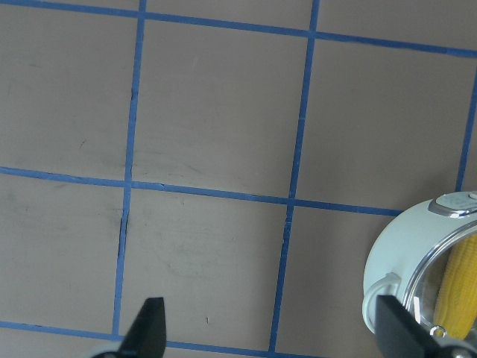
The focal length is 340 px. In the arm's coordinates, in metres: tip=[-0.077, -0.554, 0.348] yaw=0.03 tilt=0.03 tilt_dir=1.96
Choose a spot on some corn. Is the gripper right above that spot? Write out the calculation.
Corn: pixel (456, 306)
Where the gripper would land: (251, 200)
Error right in the image ≈ 0.255 m
Error up in the image ≈ -0.126 m
Image right, in the arm's axes = (cos(yaw), sin(yaw)) = (cos(0.03), sin(0.03)) = (1.000, 0.030)
Image up, in the arm's axes = (-sin(yaw), cos(yaw)) = (-0.030, 1.000)
Move = error right × image right + error up × image up = 0.255 × (1.000, 0.030) + (-0.126) × (-0.030, 1.000) = (0.259, -0.118) m
Goal = tip + move = (-0.077, -0.554) + (0.259, -0.118) = (0.182, -0.672) m
Length of the move = √(0.259² + (-0.118)²) = 0.285 m
Lined up (within 0.02 m)? 0.285 ≥ 0.02, so no
